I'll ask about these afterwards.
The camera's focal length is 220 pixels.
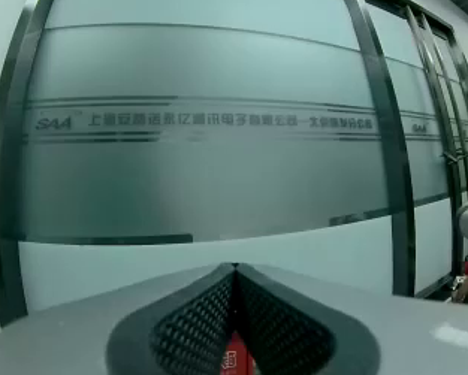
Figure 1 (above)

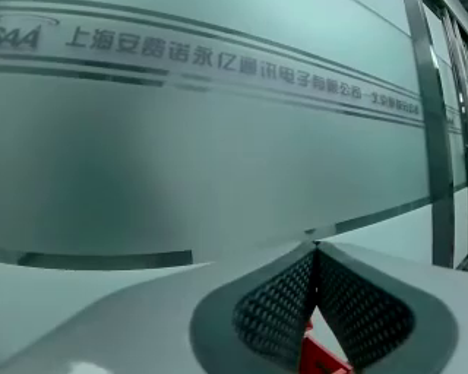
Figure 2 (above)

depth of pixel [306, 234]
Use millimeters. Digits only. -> 729
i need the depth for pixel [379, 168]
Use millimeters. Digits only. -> 807
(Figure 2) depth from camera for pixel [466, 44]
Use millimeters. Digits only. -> 1116
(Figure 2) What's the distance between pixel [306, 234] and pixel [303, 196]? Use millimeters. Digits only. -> 132
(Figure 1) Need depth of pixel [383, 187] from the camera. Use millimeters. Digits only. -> 1179
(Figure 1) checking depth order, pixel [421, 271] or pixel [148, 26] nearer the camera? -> pixel [148, 26]
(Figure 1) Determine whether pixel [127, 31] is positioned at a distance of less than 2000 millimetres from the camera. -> Yes.
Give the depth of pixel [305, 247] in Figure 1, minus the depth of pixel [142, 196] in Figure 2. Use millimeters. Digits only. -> 462
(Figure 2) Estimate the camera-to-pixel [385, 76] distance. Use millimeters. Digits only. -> 792
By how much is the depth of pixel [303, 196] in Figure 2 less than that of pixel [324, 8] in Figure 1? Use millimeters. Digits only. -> 381
